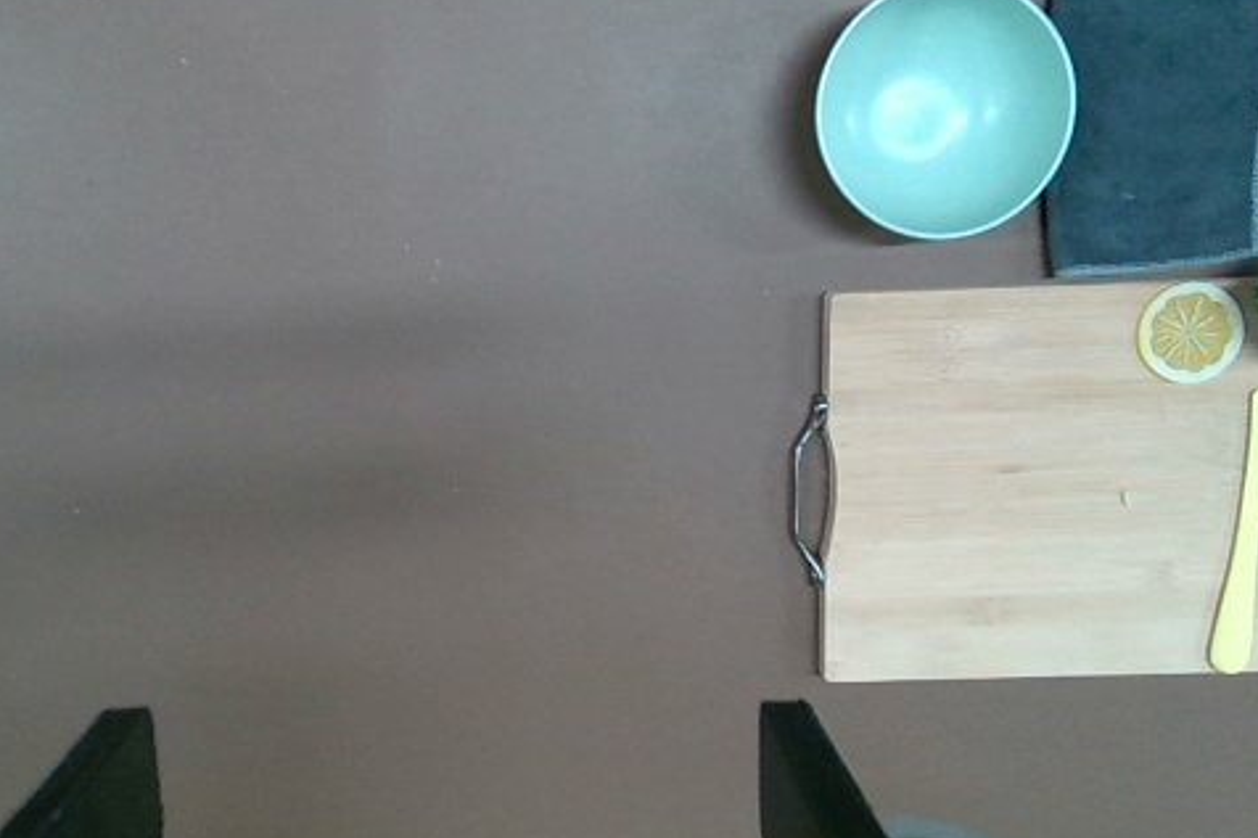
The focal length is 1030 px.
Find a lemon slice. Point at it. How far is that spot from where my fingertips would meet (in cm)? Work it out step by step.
Where the fingertips would meet: pixel (462, 720), depth ≈ 16.4 cm
Lemon slice: pixel (1190, 337), depth ≈ 57.8 cm
Forward = object depth − fingertip depth = 57.8 − 16.4 = 41.4 cm
Right of the fingertips ≈ 38.7 cm
Down from the fingertips ≈ -6.6 cm
Distance = √(forward² + right² + down²) = √(41.4² + 38.7² + (-6.6)²) = 57.1 cm
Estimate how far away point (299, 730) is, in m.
0.640
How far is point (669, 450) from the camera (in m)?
0.607
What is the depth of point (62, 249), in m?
0.596
